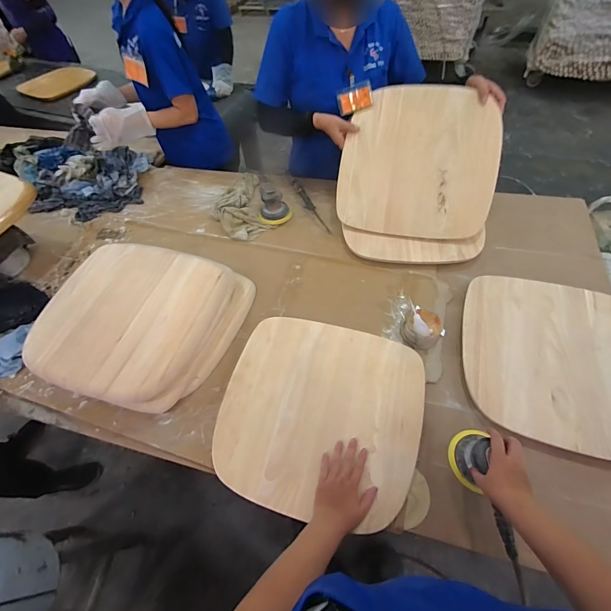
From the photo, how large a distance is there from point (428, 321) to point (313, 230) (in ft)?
1.56

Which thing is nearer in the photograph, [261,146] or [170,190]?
[170,190]

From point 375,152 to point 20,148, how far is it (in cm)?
151.6

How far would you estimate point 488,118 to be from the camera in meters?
0.87

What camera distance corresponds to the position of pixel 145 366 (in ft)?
2.32

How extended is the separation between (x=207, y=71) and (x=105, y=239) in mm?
1407

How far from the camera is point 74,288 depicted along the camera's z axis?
0.84 metres

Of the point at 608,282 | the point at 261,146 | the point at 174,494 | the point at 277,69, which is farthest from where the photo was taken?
the point at 261,146

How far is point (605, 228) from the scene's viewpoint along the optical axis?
1.22m

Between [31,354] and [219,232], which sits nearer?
[31,354]

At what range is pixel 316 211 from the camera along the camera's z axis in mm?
1102

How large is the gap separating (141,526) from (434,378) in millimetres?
1402

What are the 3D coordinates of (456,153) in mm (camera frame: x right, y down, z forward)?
(428, -431, 904)

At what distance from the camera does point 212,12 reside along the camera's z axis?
1.71 metres

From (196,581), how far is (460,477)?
3.929 feet

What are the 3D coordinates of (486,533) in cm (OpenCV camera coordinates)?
(33.8, 42.7, 59.6)

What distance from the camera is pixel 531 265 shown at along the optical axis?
958 mm

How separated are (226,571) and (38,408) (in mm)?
961

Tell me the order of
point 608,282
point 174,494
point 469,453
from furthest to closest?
point 174,494 → point 608,282 → point 469,453

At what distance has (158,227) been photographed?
1.12 m

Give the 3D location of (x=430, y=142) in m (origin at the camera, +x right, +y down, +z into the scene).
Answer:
(0.359, -0.470, 0.920)

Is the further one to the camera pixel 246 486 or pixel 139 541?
pixel 139 541

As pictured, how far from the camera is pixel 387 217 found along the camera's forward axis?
97.3 cm
